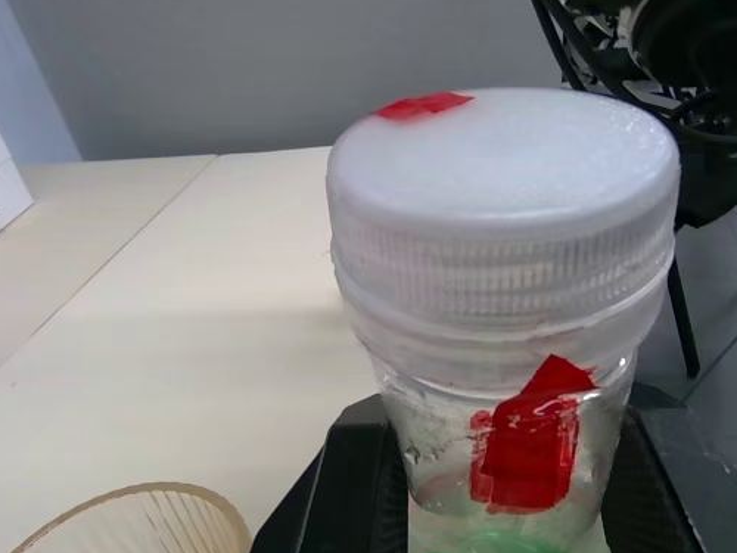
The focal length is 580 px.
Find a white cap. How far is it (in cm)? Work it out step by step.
Pixel: (538, 173)
Opposite edges: (330, 213), (672, 213)
Apparent span = 672 - 330 = 342 px
True span ~ 3.6 cm
Distance = focal length * true span / apparent span = 580 * 3.6 / 342 = 6.1 cm
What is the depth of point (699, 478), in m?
0.062
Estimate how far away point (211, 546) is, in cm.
17.5
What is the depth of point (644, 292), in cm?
6.0
